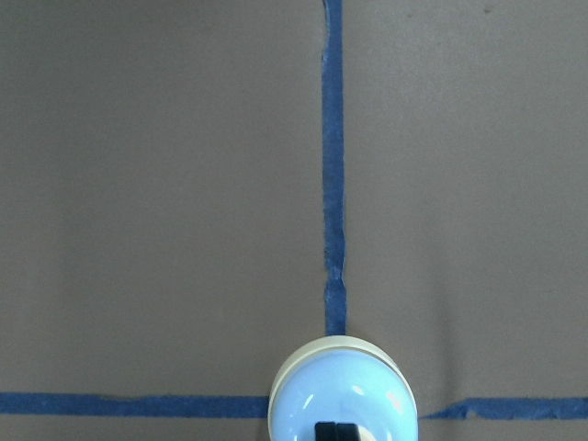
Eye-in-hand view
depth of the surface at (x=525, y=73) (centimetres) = 20.2
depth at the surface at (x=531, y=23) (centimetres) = 20.3
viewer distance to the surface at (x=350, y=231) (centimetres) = 19.9
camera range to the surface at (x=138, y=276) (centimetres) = 19.9
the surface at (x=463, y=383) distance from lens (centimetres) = 19.6
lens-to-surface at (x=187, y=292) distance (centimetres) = 19.9
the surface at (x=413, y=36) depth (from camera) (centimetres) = 20.3
